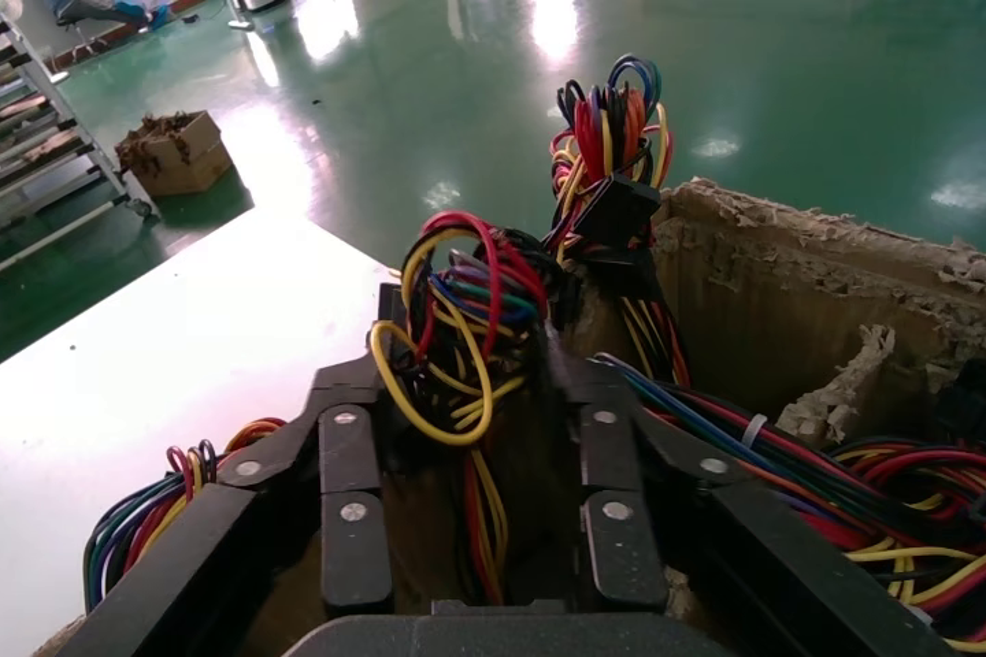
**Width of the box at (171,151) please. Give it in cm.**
44.3

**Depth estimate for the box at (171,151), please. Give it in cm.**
248.0

